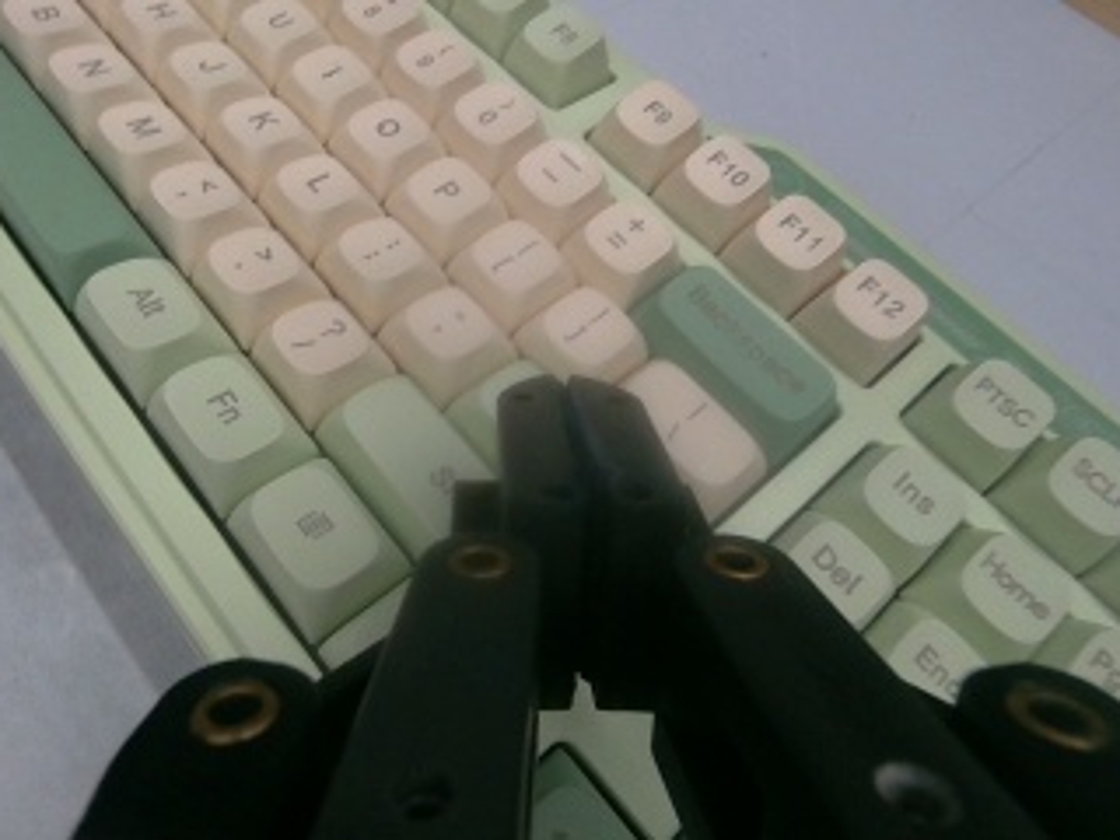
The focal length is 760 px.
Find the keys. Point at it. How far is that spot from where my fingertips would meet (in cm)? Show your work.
Where the fingertips would meet: at (558, 464), depth: about 11.2 cm
Keys: at (372, 264), depth: about 13.0 cm
Ahead = object depth - fingertip depth = 13.0 - 11.2 = 1.8 cm
Right of the fingertips: about -3.0 cm
Down from the fingertips: about -3.3 cm
Straight-line distance = sqrt(ahead^2 + right^2 + down^2) = sqrt(1.8^2 + (-3.0)^2 + (-3.3)^2) = 4.8 cm
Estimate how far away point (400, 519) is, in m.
0.111
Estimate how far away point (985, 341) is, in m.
0.146
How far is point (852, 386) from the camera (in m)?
0.137
